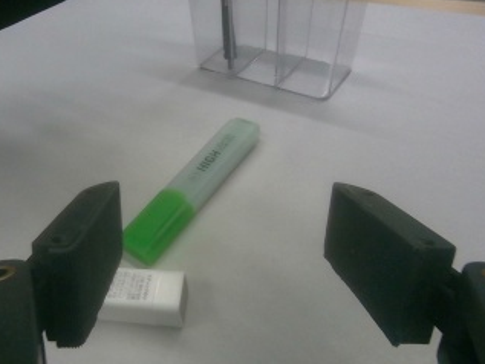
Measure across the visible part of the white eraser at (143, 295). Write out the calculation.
Real size ≈ 2.4 cm
Opposite edges: (141, 324), (145, 269)
Apparent size = √((145 − 141)² + (324 − 269)²) = 55 px
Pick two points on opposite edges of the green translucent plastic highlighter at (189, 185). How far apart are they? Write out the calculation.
Real size ≈ 2.3 cm
Opposite edges: (177, 174), (205, 200)
Apparent size = √((205 − 177)² + (200 − 174)²) = 38 px
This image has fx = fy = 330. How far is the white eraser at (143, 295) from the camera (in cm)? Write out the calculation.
Distance from the camera = focal length × real size ÷ apparent size = 330 × 2.4 ÷ 55 = 14.4 cm
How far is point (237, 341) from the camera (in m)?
0.14
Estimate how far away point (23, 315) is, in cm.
5.3
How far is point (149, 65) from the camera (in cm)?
33.4
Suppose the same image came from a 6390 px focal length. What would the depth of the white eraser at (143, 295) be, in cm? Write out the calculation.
Distance from the camera = focal length × real size ÷ apparent size = 6390 × 2.4 ÷ 55 = 278.8 cm
